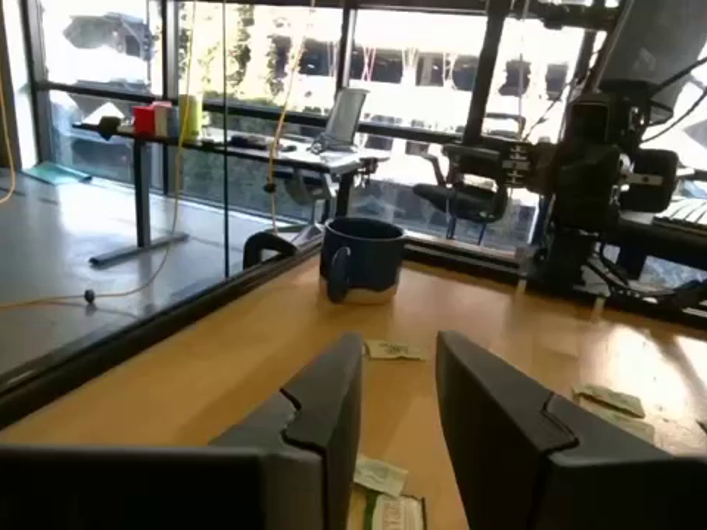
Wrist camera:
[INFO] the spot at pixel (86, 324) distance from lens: 2200 millimeters
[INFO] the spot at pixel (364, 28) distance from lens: 3179 millimeters
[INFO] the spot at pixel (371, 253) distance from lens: 569 millimeters
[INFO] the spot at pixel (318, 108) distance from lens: 3401 millimeters
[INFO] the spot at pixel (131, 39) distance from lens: 3789 millimeters
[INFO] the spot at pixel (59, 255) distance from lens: 2887 millimeters
